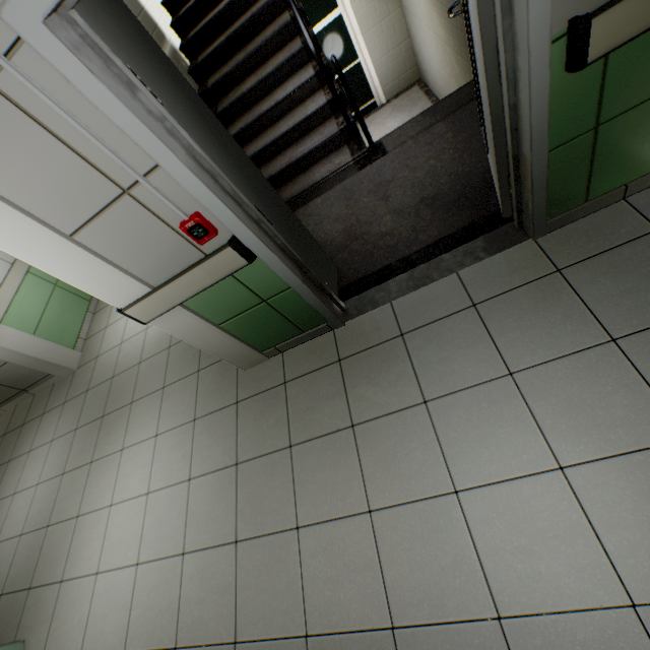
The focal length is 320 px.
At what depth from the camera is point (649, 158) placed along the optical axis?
176 centimetres

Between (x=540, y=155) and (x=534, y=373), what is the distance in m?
1.12

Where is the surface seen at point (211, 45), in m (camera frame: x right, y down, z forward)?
(-1.37, -3.39, 3.94)

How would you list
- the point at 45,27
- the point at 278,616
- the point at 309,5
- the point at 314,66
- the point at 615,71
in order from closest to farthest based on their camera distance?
the point at 45,27 < the point at 615,71 < the point at 278,616 < the point at 314,66 < the point at 309,5

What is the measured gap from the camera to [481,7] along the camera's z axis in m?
1.33

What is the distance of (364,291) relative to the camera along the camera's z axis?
2621 millimetres

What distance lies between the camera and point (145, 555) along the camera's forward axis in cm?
253

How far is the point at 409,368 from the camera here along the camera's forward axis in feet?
7.02

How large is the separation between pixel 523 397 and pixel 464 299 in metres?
0.71

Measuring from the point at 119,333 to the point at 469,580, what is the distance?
185 inches

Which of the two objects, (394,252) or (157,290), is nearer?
(157,290)

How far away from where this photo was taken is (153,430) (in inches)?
125

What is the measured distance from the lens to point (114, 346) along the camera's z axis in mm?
4355

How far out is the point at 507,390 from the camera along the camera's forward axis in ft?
5.90

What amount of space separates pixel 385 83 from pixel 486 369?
7.12m

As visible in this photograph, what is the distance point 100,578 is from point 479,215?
163 inches

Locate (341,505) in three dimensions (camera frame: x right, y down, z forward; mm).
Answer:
(101, 1089, 1964)

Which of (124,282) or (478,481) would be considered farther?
(124,282)

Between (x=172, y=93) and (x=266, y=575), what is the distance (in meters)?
2.70

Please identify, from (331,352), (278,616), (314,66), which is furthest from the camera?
(314,66)

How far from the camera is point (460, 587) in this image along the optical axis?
153 cm

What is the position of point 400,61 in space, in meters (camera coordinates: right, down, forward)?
(1.50, -5.22, 6.44)

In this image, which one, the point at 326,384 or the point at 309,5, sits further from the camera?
the point at 309,5
